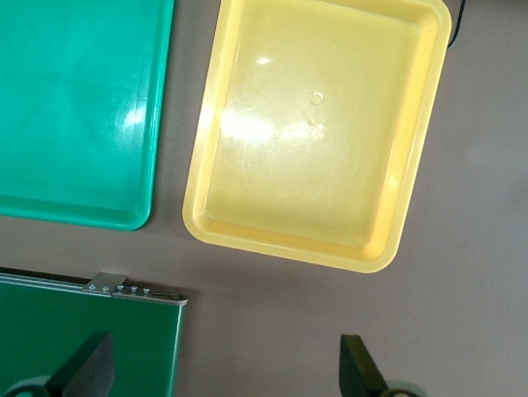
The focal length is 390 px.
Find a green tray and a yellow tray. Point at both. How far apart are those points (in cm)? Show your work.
Green tray: at (55, 46), depth ~ 45.6 cm
Yellow tray: at (327, 58), depth ~ 46.8 cm
Gap across the image ~ 32.7 cm
Depth gap = 46.8 - 45.6 = 1.2 cm
Distance = sqrt(gap across the image**2 + depth gap**2) = sqrt(32.7**2 + 1.2**2) = 32.7 cm
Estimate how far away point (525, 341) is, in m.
0.519
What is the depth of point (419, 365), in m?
0.518
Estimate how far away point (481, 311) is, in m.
0.513
